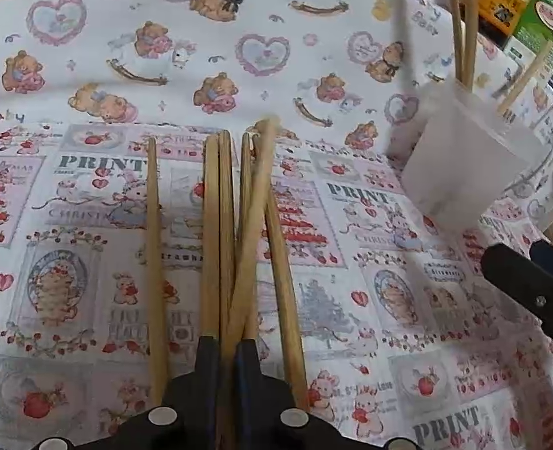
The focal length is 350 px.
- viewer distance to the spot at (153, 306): 13.3 cm
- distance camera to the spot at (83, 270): 13.6 cm
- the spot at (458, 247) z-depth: 25.2 cm
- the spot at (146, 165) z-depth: 19.5 cm
